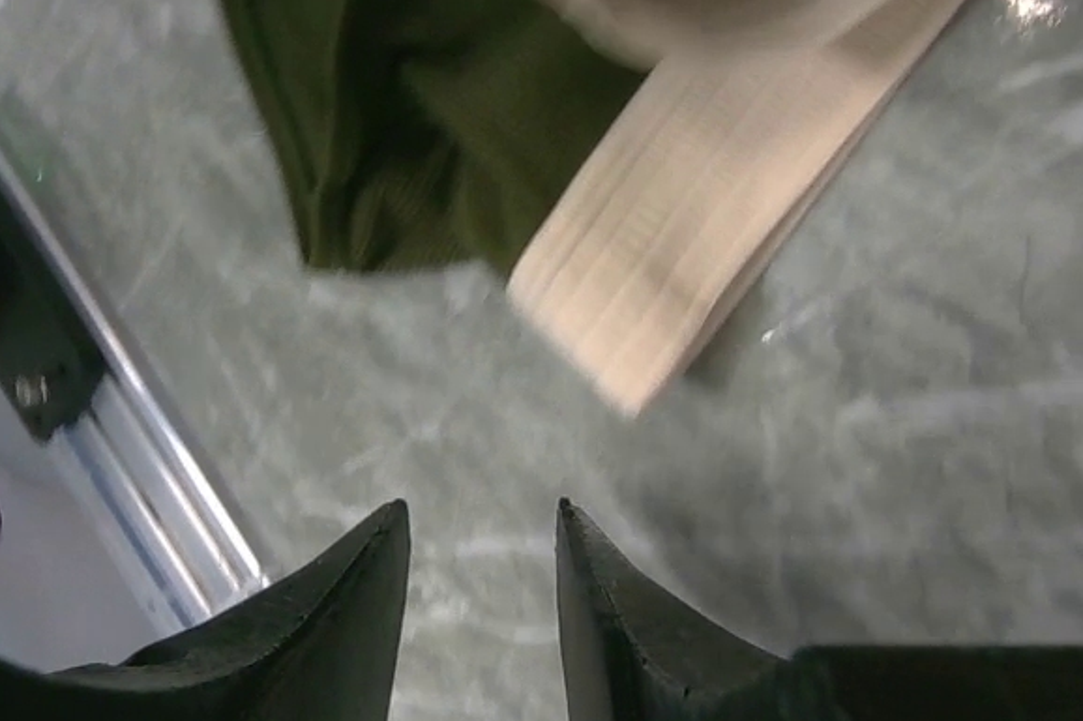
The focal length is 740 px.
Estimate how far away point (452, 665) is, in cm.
23.6
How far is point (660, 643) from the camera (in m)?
0.079
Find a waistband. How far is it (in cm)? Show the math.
Location: (735, 191)
Edge pixels: (644, 82), (808, 206)
Size in pixels = √((808 - 644)² + (206 - 82)²) = 206 px
Physical size ≈ 3.9 cm
Distance from the camera = focal length × physical size / size in pixels = 740 × 3.9 / 206 = 14.0 cm
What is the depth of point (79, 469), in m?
0.329
